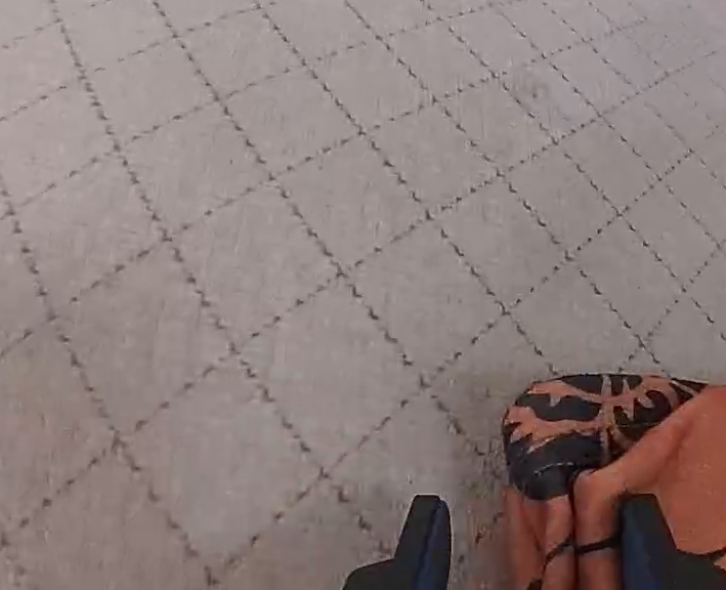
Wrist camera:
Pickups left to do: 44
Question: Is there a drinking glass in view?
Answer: No, there isn't.

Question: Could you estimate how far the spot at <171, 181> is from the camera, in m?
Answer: around 0.171 m

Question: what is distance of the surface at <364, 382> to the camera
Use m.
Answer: around 0.155 m

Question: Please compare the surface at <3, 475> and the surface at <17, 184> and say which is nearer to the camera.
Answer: the surface at <3, 475>

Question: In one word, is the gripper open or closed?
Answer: Open

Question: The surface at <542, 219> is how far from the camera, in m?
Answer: around 0.197 m

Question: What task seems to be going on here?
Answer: Picking up a patterned fabric item

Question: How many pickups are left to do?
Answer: There are 44 pickups left to do.

